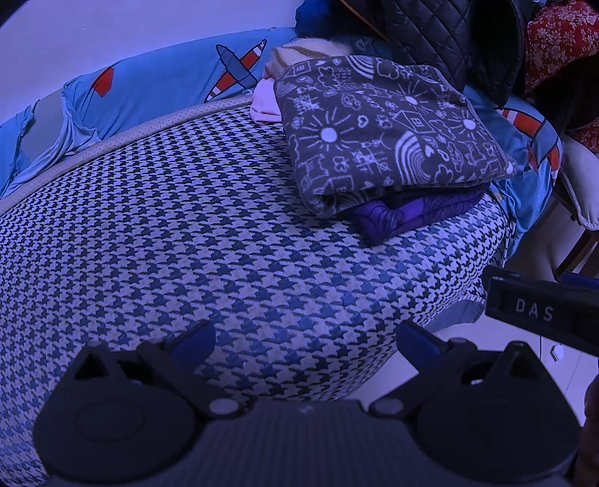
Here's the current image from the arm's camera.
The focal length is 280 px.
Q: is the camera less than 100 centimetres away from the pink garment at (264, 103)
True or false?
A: True
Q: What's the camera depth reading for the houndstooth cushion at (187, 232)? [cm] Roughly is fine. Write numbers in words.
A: Thirty centimetres
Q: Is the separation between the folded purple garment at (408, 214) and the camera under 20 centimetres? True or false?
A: False
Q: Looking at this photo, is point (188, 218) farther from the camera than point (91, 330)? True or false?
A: True
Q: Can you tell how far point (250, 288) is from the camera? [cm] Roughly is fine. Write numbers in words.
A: Twenty-six centimetres
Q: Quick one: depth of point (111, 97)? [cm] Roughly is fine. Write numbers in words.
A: Thirty-nine centimetres
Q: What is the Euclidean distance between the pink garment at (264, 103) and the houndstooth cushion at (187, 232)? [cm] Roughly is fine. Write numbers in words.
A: Thirty-one centimetres
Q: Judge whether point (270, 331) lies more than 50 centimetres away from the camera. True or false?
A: False
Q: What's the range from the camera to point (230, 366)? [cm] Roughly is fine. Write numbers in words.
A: Twenty-three centimetres
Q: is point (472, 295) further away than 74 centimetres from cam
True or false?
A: False
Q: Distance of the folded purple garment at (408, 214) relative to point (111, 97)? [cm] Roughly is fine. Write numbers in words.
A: Fifty-eight centimetres
